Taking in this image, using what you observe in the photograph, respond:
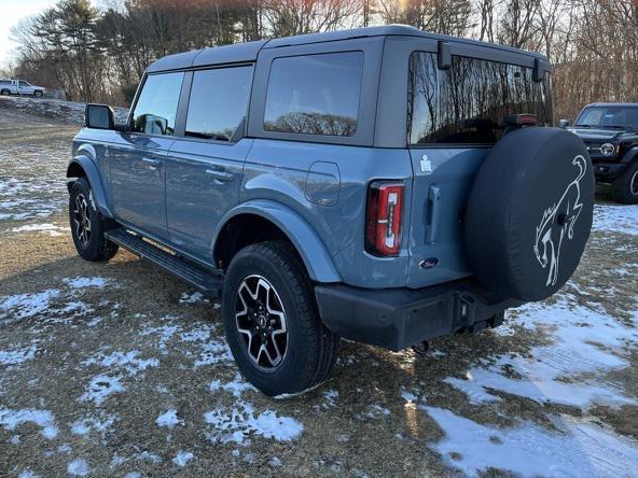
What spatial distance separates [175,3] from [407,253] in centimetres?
4150

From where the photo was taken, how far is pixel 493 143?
9.40 ft

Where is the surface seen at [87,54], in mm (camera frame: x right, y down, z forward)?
(-20780, -16612, 46014)

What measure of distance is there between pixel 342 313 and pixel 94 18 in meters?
51.3

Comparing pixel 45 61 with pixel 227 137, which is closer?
pixel 227 137

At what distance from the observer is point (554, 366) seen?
11.4 ft

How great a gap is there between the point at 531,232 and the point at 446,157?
0.55 meters

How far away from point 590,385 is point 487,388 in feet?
2.18

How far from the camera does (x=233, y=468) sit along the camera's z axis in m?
2.43

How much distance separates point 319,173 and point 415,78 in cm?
65

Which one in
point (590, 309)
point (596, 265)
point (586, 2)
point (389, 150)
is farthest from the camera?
point (586, 2)

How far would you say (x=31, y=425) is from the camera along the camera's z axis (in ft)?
8.93

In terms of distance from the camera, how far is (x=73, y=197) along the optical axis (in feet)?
18.1

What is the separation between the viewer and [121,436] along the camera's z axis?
104 inches

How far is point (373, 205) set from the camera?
237cm

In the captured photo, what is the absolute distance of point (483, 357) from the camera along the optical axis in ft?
11.7

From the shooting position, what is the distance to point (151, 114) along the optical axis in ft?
14.0

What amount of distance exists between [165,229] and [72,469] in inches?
78.7

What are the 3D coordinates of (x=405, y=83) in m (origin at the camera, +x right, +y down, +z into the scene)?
(0.41, -0.74, 2.44)

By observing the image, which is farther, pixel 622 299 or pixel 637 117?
pixel 637 117

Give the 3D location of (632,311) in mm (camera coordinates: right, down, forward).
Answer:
(2706, 629, 4464)

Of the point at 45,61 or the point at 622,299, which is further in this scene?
the point at 45,61

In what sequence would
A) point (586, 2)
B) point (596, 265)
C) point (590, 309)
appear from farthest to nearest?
point (586, 2), point (596, 265), point (590, 309)
